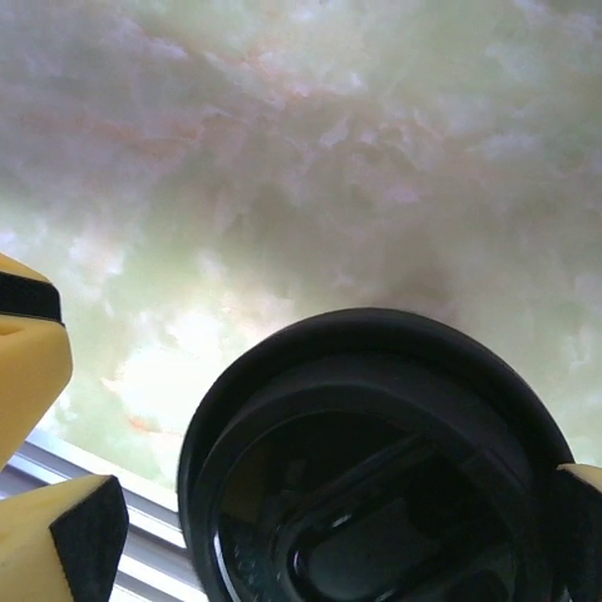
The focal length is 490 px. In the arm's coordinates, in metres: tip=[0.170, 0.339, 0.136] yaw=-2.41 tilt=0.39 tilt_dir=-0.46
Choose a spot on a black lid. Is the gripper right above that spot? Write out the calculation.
Black lid: pixel (374, 502)
Going straight down, the gripper lands at: (340, 481)
Gap right in the image ≈ 0.007 m
Gap up in the image ≈ -0.005 m
Image right, in the arm's axes = (cos(yaw), sin(yaw)) = (cos(-2.41), sin(-2.41)) = (-0.744, -0.668)
Image up, in the arm's axes = (-sin(yaw), cos(yaw)) = (0.668, -0.744)
Move = gap right × image right + gap up × image up = 0.007 × (-0.744, -0.668) + (-0.005) × (0.668, -0.744) = (-0.009, -0.001) m
Goal = tip + move = (0.170, 0.339) + (-0.009, -0.001) = (0.161, 0.338) m
Distance to move = √((-0.009)² + (-0.001)²) = 0.009 m
Lined up (within 0.02 m)? 0.009 < 0.02, so yes
